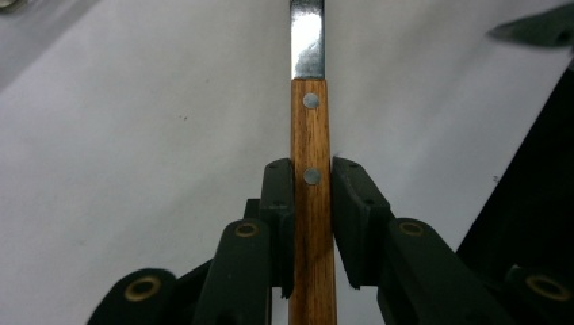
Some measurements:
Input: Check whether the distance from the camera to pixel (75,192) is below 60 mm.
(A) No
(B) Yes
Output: (A)
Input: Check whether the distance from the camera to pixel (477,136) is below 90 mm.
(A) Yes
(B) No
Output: (B)
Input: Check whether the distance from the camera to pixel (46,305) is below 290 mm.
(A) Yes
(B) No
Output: (A)
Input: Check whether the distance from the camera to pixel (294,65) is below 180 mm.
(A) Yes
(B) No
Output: (A)
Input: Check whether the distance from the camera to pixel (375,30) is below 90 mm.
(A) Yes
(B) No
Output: (B)
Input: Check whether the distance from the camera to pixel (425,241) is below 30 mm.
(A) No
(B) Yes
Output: (A)
